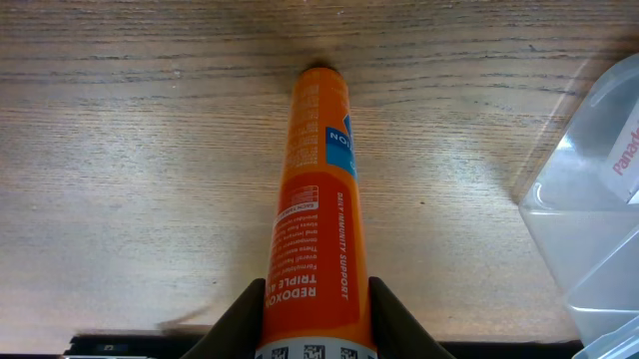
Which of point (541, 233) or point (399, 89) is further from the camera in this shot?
point (541, 233)

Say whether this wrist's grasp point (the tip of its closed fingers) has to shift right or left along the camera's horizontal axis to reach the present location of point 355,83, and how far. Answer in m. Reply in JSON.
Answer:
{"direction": "right", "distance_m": 0.019}

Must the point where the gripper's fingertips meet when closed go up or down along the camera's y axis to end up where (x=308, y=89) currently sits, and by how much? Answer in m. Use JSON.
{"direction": "up", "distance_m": 0.073}

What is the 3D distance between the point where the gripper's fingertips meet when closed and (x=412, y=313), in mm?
273

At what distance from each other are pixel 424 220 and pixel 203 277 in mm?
196

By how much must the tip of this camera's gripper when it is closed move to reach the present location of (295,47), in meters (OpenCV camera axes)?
(-0.011, -0.096, 0.056)

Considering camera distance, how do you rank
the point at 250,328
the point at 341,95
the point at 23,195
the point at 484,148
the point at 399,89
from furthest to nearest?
the point at 23,195
the point at 484,148
the point at 399,89
the point at 341,95
the point at 250,328

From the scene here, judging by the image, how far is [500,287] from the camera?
0.961 feet

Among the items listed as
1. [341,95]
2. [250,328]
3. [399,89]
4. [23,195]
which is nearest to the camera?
[250,328]

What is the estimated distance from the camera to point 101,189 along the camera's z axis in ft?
0.704

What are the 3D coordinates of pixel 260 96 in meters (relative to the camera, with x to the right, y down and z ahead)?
(-0.031, -0.044, 0.168)

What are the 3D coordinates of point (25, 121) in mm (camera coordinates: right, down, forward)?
(-165, -33, 179)

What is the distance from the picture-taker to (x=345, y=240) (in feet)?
0.274

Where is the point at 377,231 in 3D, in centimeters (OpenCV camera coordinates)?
(4.3, 3.8, 24.1)

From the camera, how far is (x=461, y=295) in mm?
304

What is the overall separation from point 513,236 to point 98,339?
1.520ft

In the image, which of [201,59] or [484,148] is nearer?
[201,59]

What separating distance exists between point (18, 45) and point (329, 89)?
14.9cm

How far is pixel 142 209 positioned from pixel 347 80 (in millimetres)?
169

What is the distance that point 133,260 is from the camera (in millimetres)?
271

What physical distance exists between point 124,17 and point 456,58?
0.504ft

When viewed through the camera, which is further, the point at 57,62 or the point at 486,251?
the point at 486,251

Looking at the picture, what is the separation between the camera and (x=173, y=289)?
303 mm

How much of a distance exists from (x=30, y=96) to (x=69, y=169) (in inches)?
1.99

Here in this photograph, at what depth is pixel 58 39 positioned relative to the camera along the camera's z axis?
0.150 meters

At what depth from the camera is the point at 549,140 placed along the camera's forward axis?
0.183 meters

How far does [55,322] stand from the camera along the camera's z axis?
0.356 meters
